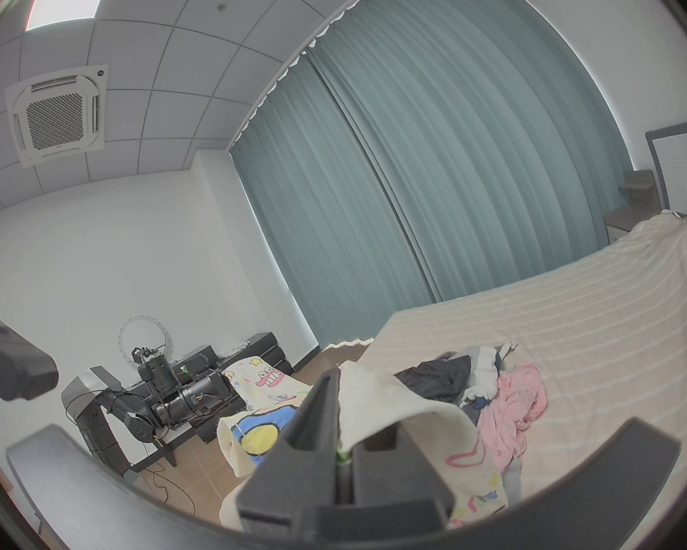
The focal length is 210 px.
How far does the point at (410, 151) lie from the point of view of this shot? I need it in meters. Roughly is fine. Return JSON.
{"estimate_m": 1.29}
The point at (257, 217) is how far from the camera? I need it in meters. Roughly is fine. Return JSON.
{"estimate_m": 2.43}
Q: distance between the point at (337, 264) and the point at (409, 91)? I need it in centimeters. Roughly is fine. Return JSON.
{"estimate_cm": 157}
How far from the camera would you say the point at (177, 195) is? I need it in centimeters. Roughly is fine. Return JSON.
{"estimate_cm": 205}
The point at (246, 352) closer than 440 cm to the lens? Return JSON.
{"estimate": true}
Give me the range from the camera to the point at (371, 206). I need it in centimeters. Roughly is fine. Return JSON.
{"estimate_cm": 160}
